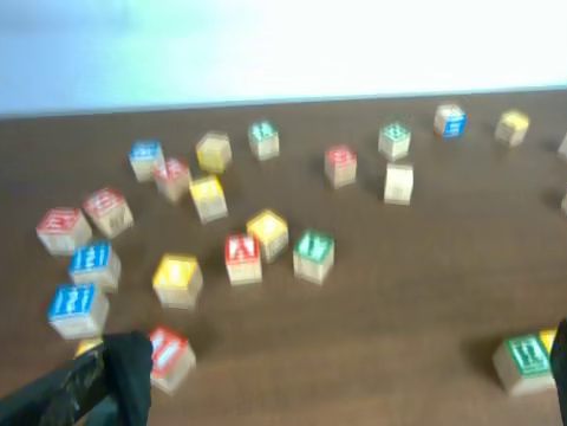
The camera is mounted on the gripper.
When the red-lettered cube at 242,249 is pulled away from the red-faced cube at 64,231, which side of the red-lettered cube at 242,249 goes first, right or left? Answer: Right.
If the box drawn around the red-faced cube at 64,231 is expanded until it covers the red-lettered cube at 242,249 too, which vertical edge of the box stays where it was, the left or right one? Answer: Left.
